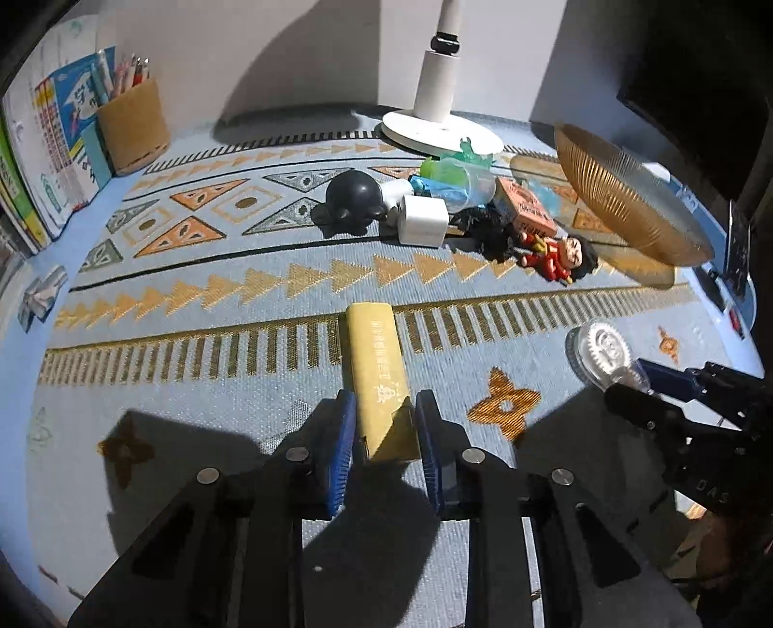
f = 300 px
1. What's the grasp width for the long yellow bar at [378, 367] (inches)? Return JSON.
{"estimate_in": 1.0}
2. the patterned blue cloth at [203, 387] vs the dispenser at [602, 355], which is further away
Return JSON.
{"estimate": "dispenser"}
